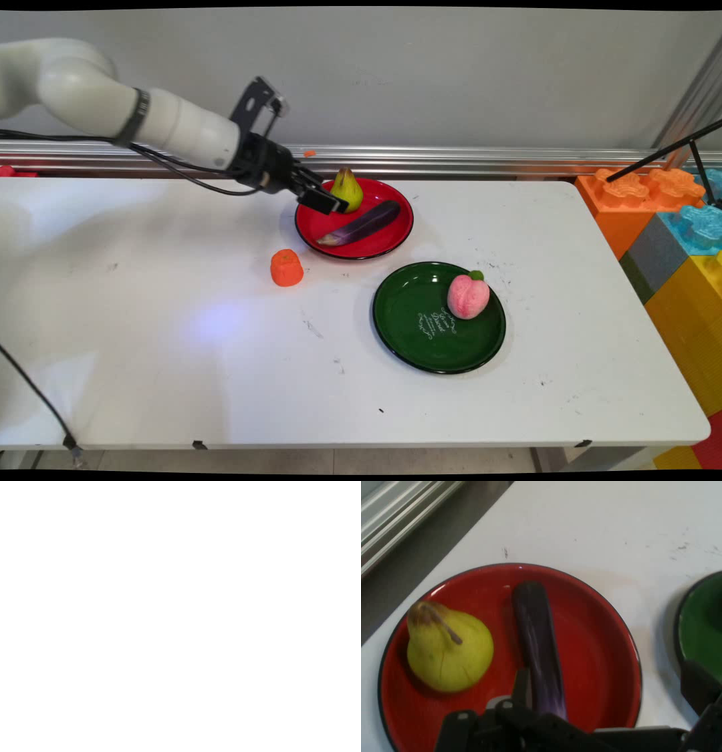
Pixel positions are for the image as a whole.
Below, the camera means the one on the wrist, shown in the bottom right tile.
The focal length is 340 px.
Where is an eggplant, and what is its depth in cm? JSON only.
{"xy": [538, 644], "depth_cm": 33.3}
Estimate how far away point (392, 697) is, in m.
0.304
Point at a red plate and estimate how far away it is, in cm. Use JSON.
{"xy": [598, 633], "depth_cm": 37.0}
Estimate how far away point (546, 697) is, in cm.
30.7
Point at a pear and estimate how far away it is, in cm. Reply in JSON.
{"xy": [449, 653], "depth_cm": 28.7}
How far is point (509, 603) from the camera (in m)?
0.394
